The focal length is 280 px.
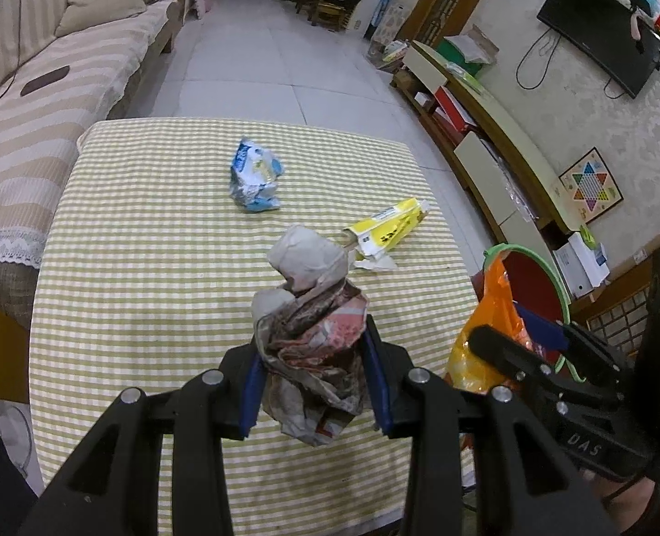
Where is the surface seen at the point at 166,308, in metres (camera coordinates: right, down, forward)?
(-0.146, 0.038, 0.222)

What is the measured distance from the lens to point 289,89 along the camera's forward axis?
4.137 ft

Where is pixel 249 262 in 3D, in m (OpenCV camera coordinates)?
(-0.080, -0.005, 0.272)

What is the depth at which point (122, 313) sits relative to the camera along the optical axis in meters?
0.202

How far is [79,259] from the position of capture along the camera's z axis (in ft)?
0.658

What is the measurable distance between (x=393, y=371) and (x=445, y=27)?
2408 mm

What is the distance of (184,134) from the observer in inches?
12.46

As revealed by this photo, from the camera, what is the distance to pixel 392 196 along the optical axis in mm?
395

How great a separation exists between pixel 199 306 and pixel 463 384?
21.7cm

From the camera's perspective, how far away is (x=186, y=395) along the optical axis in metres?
0.065

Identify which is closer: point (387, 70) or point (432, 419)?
point (432, 419)

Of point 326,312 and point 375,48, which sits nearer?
point 326,312

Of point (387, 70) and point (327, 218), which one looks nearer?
point (327, 218)

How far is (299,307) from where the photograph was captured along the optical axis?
9.2 cm

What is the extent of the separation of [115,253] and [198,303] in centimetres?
10.4

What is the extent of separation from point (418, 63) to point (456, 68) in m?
0.295

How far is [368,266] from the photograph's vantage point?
292mm

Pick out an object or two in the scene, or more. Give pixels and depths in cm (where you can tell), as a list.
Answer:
- striped sofa [20,115]
- checked tablecloth [135,262]: 22.6 cm
- low TV cabinet [480,115]: 111.7 cm
- torn yellow box [388,230]: 31.1 cm
